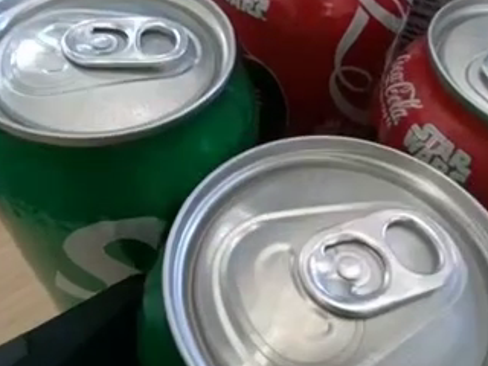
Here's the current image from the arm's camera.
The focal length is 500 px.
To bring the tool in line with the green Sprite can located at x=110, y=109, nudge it left.
